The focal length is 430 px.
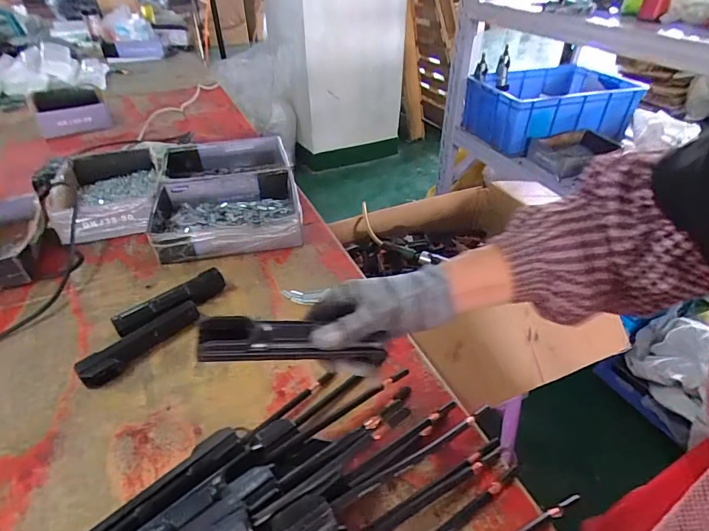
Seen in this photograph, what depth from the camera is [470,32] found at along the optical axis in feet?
5.337

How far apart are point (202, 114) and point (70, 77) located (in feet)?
2.496

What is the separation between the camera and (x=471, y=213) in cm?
110.9

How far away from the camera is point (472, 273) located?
14.37 inches

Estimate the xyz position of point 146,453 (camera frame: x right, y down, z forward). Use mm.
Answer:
(-222, 200, 458)

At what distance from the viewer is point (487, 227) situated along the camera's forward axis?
3.740 ft

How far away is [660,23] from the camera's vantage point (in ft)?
3.720

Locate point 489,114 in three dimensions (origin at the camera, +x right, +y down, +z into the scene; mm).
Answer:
(500, -558, 1587)

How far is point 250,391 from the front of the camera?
517 mm

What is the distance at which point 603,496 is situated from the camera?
4.578 ft

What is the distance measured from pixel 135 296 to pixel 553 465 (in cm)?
141.0

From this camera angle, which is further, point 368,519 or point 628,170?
point 368,519

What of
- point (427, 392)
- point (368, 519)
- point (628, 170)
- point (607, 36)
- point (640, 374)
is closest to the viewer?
point (628, 170)

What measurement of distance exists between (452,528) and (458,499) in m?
0.029

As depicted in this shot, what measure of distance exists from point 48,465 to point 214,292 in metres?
0.285

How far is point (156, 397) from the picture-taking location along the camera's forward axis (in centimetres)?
51.1

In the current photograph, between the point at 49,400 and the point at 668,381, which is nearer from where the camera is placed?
the point at 49,400

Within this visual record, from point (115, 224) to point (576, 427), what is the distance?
1494 mm

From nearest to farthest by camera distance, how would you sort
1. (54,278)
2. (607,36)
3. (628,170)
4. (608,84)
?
(628,170)
(54,278)
(607,36)
(608,84)

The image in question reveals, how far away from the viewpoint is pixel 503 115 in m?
1.521

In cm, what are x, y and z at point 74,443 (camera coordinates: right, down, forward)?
(-30.5, 19.4, 46.8)

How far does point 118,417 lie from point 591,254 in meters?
0.519

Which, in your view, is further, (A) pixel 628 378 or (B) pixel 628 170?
(A) pixel 628 378
